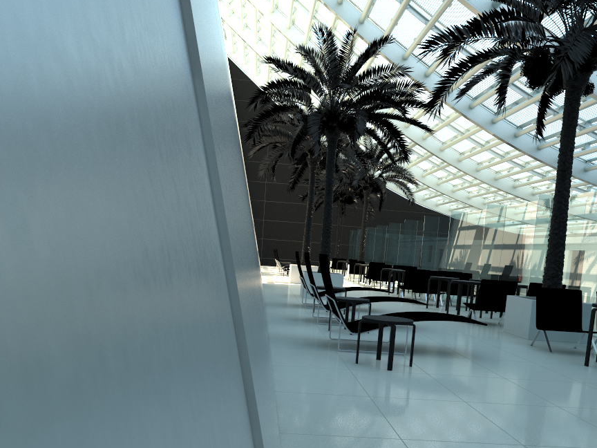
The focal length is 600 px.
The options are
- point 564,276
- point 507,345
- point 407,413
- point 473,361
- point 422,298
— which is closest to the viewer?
point 407,413

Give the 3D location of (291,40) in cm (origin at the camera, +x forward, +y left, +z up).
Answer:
(2797, 30, 787)

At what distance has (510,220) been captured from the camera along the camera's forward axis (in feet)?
49.6

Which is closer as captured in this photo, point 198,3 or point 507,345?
point 198,3

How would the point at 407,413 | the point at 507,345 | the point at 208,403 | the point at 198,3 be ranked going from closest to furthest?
the point at 208,403, the point at 198,3, the point at 407,413, the point at 507,345

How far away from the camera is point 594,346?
8443 millimetres

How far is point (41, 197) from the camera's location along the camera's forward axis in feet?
0.74

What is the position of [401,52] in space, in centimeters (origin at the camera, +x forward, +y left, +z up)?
(2206, -355, 579)

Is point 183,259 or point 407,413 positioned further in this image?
point 407,413

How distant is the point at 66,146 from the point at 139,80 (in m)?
0.27

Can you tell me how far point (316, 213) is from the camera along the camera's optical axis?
40508mm

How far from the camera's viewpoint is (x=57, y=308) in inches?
8.5

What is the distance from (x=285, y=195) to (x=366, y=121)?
24.8 metres

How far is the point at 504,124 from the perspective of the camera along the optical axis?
2221 cm

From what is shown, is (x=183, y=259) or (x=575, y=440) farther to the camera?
(x=575, y=440)

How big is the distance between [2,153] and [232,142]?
11.9 ft

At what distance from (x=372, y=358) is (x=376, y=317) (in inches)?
24.8

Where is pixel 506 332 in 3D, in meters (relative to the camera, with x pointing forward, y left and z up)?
(10.37, -3.62, -1.88)

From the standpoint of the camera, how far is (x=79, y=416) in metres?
0.22

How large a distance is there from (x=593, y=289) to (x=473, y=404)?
727 cm

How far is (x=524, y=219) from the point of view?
47.0 feet

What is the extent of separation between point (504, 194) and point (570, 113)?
22.9 meters

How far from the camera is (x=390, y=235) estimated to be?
26.7 m
